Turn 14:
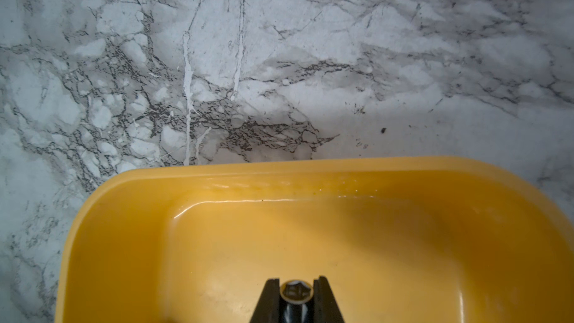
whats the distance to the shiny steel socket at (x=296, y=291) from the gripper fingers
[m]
The shiny steel socket at (x=296, y=291) is 0.021 metres away.
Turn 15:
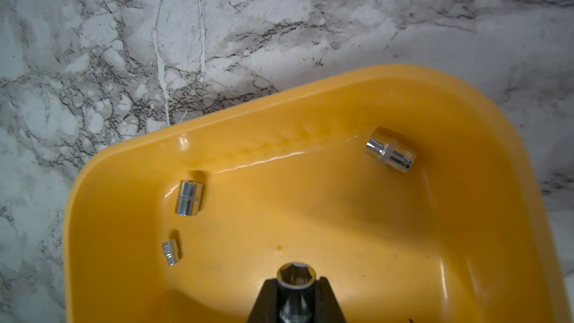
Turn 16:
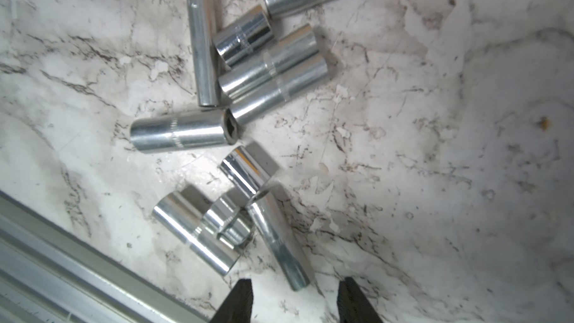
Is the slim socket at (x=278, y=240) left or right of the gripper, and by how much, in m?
About 0.010 metres to the left.
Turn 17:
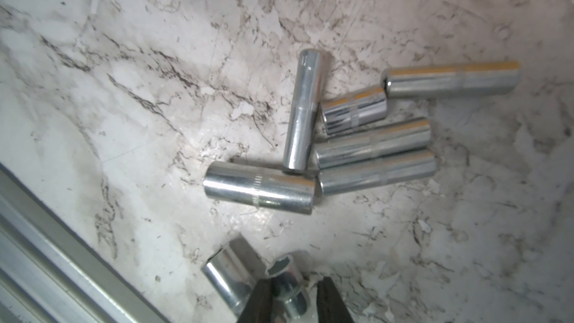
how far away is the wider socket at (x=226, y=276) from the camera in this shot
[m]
The camera is 0.102 metres from the wider socket at (x=226, y=276).
